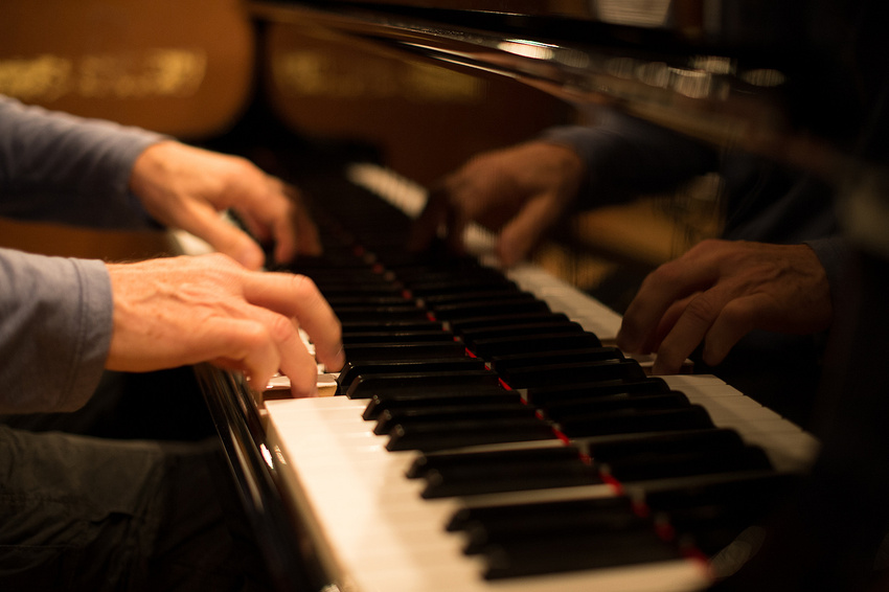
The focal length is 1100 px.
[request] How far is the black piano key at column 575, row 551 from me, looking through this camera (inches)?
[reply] ~18.4 in.
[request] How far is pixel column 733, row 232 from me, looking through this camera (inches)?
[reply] ~21.2 in.
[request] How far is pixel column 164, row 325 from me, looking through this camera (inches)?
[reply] ~22.8 in.
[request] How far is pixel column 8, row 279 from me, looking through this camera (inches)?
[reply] ~22.0 in.
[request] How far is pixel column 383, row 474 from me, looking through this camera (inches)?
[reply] ~20.5 in.
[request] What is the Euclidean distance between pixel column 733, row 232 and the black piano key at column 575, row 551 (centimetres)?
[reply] ~17.8 cm.
